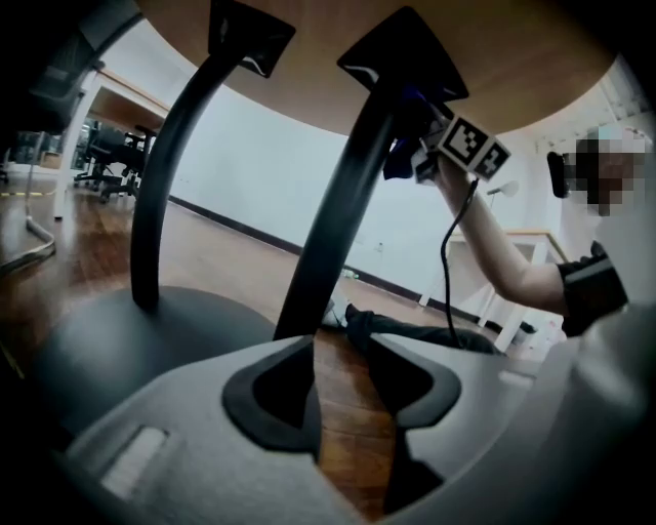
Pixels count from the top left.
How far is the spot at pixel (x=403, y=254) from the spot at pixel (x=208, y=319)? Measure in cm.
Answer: ~150.1 centimeters
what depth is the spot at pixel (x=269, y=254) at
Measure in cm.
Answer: ~114.2 centimeters
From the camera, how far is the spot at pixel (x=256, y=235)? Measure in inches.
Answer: ~56.6 inches
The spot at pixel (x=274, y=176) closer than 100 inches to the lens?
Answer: yes
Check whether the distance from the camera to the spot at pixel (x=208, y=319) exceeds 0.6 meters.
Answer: no
